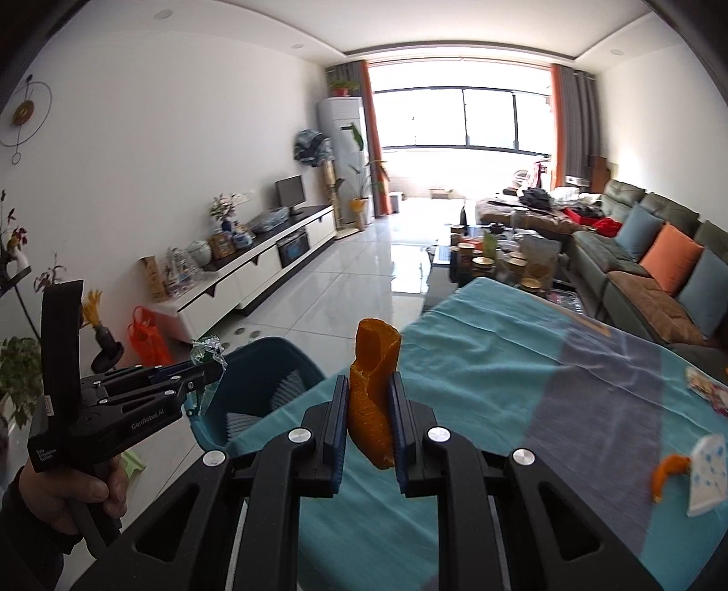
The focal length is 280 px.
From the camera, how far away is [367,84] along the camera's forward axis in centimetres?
273.9

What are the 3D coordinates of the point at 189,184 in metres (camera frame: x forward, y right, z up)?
(1.543, -1.265, 0.931)

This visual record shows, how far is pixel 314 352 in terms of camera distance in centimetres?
147.3

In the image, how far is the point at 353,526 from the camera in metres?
0.160

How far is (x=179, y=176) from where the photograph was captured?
144.7cm

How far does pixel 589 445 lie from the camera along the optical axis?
0.579ft

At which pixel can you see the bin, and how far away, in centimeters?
(269, 359), 45.2 centimeters

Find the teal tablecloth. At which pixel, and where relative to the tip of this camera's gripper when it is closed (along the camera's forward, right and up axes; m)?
(478, 387), offset (0.132, 0.113, -0.037)

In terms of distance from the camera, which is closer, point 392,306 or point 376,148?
point 392,306

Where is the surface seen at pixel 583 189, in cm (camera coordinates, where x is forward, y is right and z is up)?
(231.6, 258.6, 149.7)

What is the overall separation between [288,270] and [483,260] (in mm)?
1665

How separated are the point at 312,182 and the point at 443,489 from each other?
3445 mm

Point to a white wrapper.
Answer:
(708, 473)

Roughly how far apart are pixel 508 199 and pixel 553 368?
296.2 cm

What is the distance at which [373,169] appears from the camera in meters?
3.344

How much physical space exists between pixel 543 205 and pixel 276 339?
286.8 cm

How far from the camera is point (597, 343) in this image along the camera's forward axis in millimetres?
282

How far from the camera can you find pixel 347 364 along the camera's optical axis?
4.504 ft

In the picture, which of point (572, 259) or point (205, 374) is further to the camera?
point (572, 259)

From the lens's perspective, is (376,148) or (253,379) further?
(376,148)
